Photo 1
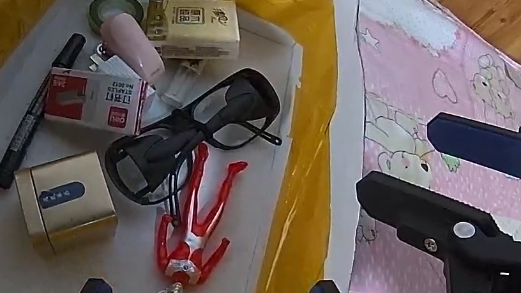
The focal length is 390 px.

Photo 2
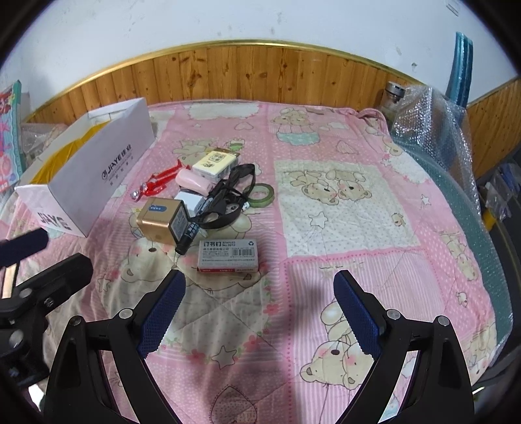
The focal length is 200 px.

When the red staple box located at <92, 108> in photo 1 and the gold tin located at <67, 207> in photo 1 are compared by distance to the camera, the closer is the gold tin.
